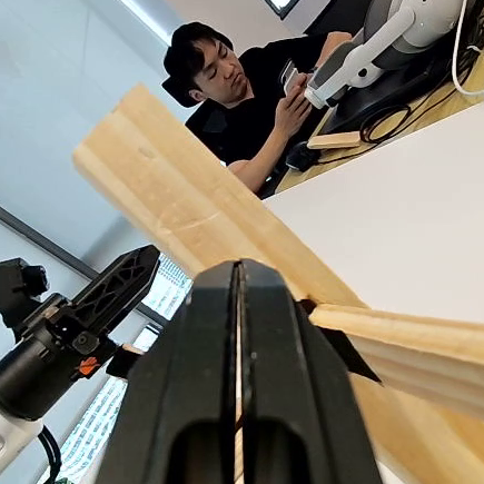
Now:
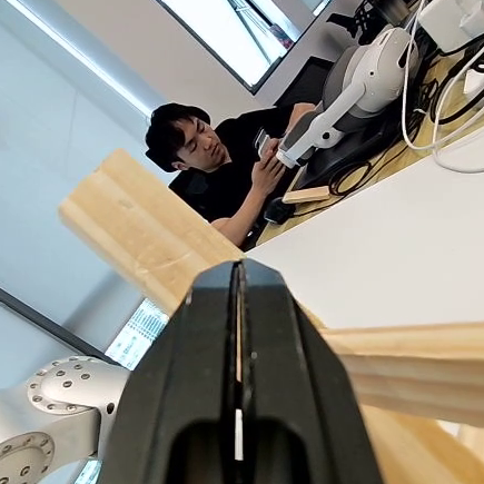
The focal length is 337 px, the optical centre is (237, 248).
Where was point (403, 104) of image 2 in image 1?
[456, 38]
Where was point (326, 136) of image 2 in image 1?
[363, 73]
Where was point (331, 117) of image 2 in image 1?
[370, 50]
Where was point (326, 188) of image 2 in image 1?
[357, 134]
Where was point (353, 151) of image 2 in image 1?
[391, 93]
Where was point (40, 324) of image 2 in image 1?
[60, 257]
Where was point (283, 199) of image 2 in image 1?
[308, 144]
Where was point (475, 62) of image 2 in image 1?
out of view
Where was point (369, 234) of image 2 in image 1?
[401, 189]
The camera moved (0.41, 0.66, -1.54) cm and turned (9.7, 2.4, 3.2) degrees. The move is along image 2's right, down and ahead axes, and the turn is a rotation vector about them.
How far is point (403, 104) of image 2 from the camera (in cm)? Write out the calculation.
In image 1: (456, 38)
Lens distortion: small
With the camera's turn undone = (456, 38) rotated by (-9.7, -2.4, -3.2) degrees = (410, 104)
Shift in x = 410 - 403 = 7 px, too small to triangulate
Estimated depth ≈ 51.2 cm
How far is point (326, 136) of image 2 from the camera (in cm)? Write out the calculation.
In image 1: (363, 73)
Lens distortion: small
With the camera's turn undone = (363, 73) rotated by (-9.7, -2.4, -3.2) degrees = (331, 136)
Shift in x = 331 - 326 = 5 px, too small to triangulate
Estimated depth ≈ 64.2 cm
